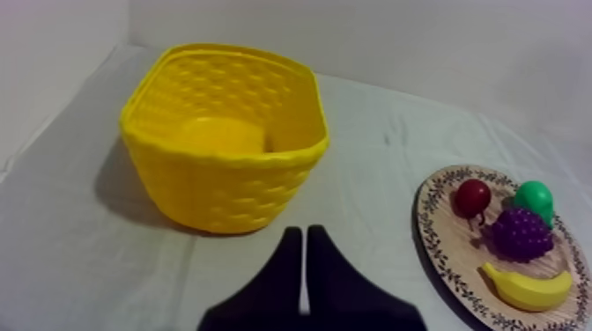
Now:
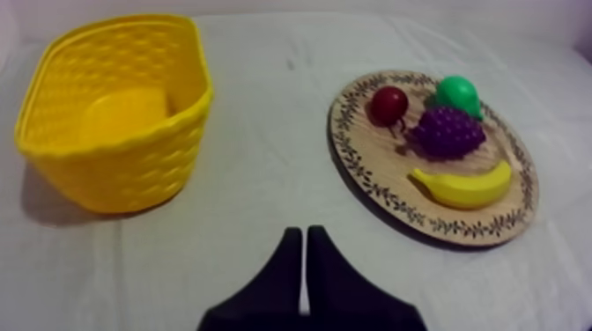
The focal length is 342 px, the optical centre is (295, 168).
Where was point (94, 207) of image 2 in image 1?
[174, 215]
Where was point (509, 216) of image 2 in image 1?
[562, 325]
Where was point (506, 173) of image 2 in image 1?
[566, 283]
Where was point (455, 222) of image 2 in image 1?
[513, 320]
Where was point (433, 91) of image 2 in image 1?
[512, 193]
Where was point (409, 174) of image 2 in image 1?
[479, 267]
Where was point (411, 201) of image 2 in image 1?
[478, 292]
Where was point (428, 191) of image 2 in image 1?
[494, 286]
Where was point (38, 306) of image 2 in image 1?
[80, 288]
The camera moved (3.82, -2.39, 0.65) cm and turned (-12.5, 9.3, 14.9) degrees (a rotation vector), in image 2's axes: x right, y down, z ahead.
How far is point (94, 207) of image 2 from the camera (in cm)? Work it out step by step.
In image 1: (174, 215)
Lens distortion: too large to triangulate
Estimated depth ≈ 29.6 cm
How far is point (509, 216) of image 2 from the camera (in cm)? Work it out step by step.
In image 1: (562, 325)
Lens distortion: too large to triangulate
Estimated depth ≈ 36.7 cm
